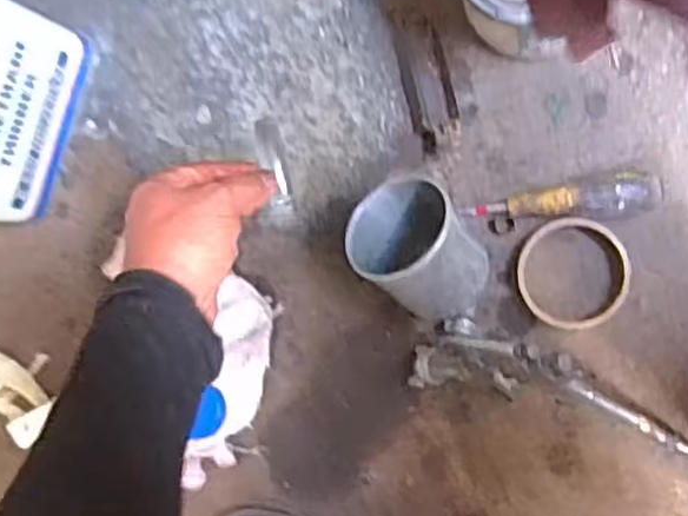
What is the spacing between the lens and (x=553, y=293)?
62.3cm

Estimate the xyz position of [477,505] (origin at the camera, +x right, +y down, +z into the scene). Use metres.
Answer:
(0.109, 0.201, 0.645)

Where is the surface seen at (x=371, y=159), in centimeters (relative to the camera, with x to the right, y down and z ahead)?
(2.3, -8.0, 65.8)

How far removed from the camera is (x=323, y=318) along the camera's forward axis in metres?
0.67

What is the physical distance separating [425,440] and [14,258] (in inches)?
15.46

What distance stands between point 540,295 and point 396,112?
0.19m

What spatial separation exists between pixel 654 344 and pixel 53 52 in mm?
520

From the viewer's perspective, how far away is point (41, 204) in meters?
0.70

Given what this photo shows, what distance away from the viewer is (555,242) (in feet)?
2.04

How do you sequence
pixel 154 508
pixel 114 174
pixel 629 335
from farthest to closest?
pixel 114 174 → pixel 629 335 → pixel 154 508

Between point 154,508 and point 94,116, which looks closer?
point 154,508

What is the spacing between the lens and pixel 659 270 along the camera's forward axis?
0.61m

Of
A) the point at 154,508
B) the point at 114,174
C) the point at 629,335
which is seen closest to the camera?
the point at 154,508

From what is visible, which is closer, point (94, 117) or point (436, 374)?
point (436, 374)

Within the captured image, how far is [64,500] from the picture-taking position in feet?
1.15

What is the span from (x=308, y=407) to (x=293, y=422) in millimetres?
18

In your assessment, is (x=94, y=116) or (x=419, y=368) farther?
(x=94, y=116)

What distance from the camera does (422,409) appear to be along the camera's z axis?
654mm

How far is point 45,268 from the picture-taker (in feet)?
2.37

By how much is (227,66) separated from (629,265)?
364mm

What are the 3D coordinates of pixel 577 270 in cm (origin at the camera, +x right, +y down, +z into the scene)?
(18.4, 1.0, 62.4)

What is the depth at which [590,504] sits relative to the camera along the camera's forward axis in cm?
62.7

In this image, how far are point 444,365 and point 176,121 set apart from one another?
0.30 metres
